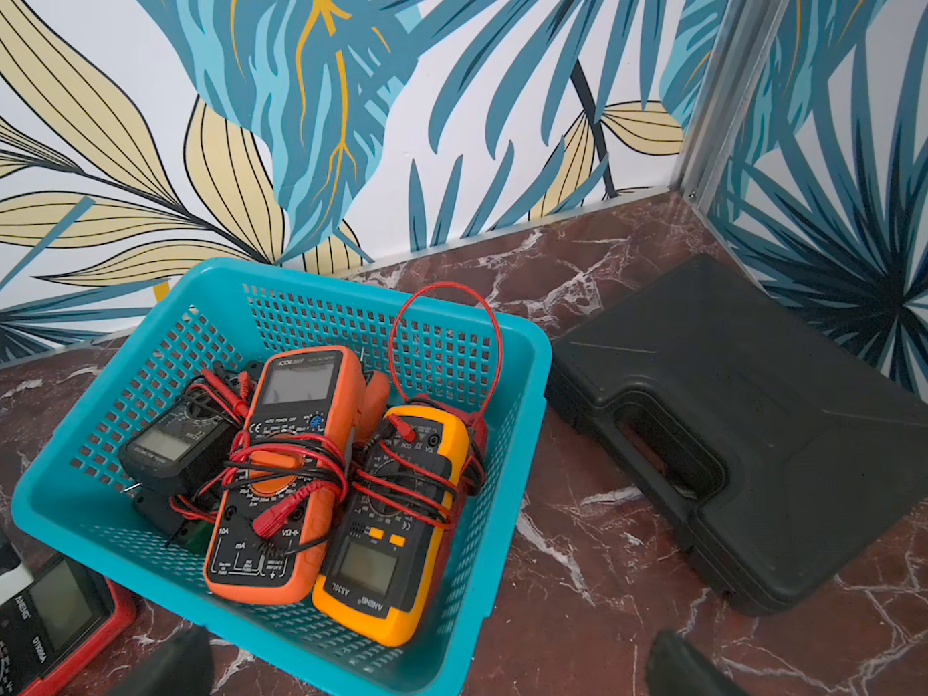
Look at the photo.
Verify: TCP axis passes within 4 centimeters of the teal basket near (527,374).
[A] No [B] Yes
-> A
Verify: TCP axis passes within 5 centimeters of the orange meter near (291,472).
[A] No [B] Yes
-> A
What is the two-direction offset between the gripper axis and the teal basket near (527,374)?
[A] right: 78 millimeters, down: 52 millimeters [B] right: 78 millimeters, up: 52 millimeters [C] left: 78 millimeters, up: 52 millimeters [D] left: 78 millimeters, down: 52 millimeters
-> A
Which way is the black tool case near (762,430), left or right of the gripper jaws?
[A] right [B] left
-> A
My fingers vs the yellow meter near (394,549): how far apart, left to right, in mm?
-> Left: 18 millimeters.
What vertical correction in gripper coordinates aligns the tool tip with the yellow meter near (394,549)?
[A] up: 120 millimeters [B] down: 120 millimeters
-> B
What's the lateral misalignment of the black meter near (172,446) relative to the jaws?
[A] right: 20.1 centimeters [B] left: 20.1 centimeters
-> B
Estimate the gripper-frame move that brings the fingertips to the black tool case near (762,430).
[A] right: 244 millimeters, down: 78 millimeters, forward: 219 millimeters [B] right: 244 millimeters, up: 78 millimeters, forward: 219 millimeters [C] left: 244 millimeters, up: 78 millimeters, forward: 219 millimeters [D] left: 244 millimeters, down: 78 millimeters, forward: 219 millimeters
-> A
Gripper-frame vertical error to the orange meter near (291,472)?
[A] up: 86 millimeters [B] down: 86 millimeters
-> B
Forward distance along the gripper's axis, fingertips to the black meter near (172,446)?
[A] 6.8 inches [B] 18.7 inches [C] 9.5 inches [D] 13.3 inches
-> C
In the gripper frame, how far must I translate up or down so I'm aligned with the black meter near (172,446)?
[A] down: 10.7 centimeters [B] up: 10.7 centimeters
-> A
